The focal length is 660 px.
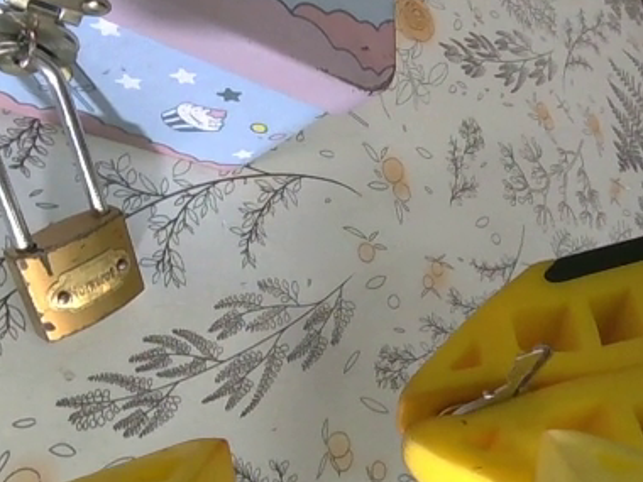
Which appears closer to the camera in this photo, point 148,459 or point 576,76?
point 148,459

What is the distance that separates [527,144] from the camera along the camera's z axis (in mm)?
353

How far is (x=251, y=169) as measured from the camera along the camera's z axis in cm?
23.7

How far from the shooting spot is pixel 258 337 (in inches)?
8.73

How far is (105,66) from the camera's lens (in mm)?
169

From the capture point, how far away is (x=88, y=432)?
0.183 meters

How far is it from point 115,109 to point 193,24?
0.170 feet

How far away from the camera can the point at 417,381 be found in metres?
0.115

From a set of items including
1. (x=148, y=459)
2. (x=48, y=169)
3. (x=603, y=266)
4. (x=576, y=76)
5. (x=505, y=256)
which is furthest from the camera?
(x=576, y=76)

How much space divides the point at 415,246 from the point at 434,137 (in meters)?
0.058

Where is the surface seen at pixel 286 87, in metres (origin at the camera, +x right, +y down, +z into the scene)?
(-0.009, -0.040, 0.171)

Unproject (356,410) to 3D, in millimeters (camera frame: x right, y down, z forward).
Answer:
(13, 61, 239)

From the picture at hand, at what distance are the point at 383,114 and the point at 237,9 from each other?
14.2 cm

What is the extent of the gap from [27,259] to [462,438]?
0.114 metres

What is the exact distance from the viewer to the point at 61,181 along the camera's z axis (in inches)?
7.69

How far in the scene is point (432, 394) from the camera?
4.41 inches

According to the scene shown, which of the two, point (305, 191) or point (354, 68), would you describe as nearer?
point (354, 68)
